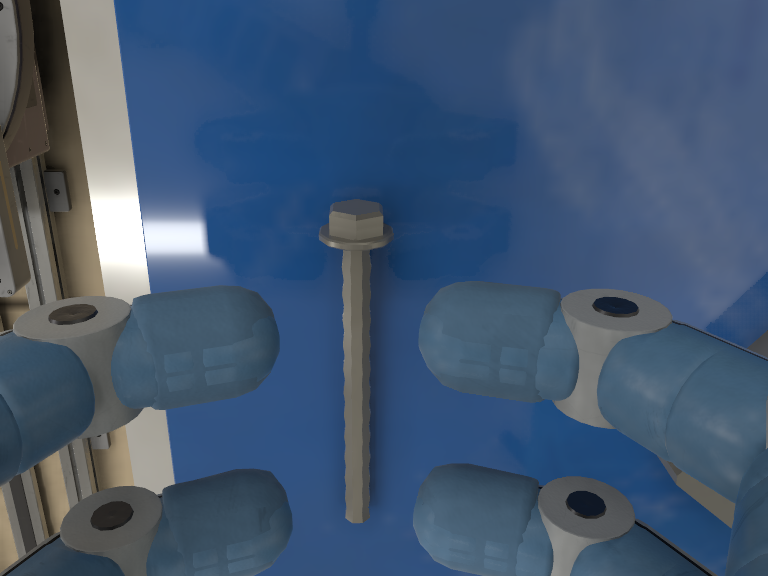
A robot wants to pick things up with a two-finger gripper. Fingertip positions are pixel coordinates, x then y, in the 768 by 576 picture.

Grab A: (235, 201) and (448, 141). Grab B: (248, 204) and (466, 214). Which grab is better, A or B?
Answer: B

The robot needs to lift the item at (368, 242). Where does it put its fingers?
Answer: [[357, 154], [357, 274]]

